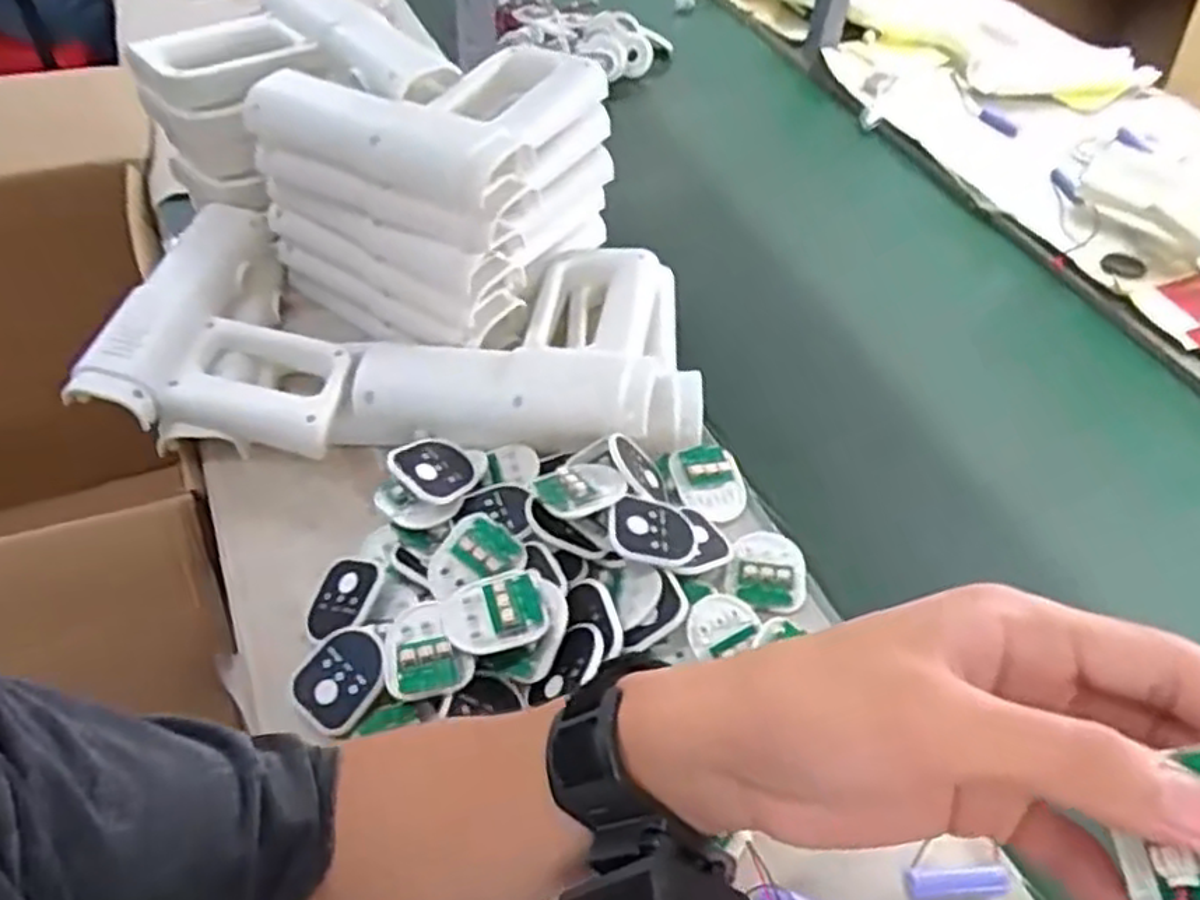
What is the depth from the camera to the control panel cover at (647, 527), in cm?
54.9
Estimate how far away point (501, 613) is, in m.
0.498
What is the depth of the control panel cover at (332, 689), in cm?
50.4
